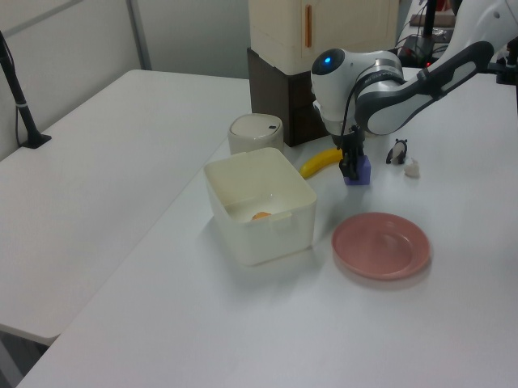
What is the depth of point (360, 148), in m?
1.212
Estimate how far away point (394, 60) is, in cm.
96.6
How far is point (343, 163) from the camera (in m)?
1.127
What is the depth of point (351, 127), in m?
1.055
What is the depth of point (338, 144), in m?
1.117
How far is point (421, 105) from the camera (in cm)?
89.8
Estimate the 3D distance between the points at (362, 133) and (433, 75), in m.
0.269
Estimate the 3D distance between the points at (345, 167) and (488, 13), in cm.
43.5
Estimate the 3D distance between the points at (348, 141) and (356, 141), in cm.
2.0
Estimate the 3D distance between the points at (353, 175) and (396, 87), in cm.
29.7
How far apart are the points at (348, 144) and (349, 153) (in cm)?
3.2
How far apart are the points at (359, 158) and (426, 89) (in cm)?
38.7
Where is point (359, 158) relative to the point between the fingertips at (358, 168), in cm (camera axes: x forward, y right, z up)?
1.1, 0.6, 2.7
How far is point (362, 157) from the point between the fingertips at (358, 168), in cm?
3.1
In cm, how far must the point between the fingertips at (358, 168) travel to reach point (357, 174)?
4.6
